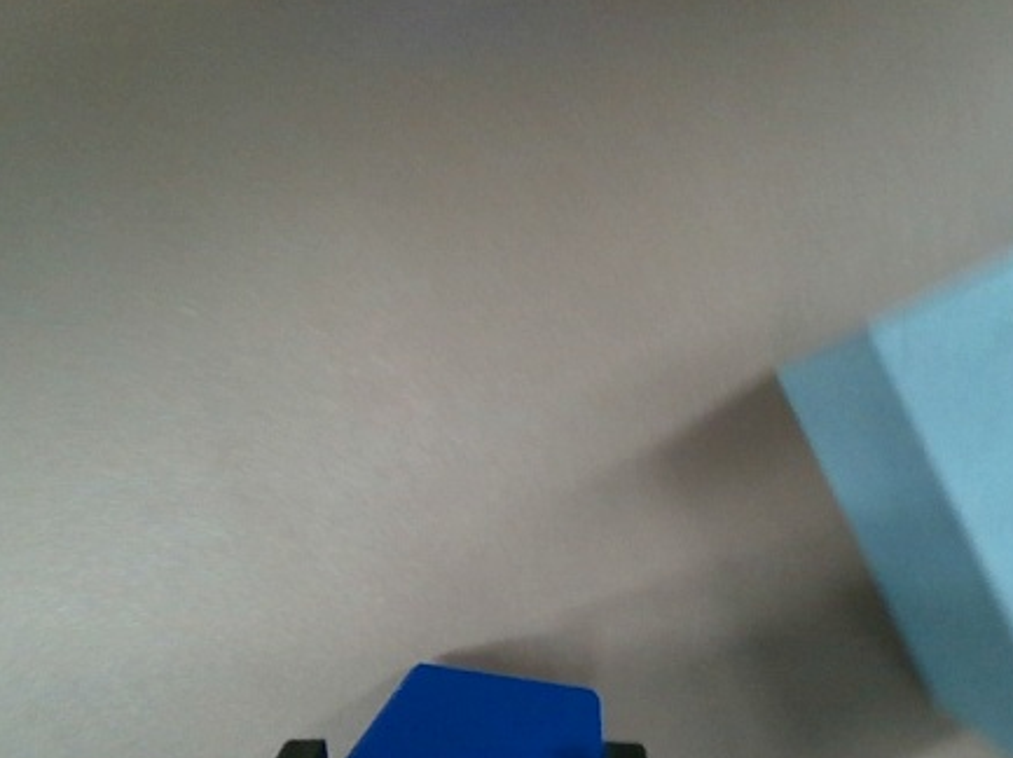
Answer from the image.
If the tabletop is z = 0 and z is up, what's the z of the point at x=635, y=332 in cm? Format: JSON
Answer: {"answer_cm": 0.0}
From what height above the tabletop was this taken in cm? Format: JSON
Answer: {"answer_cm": 22.2}
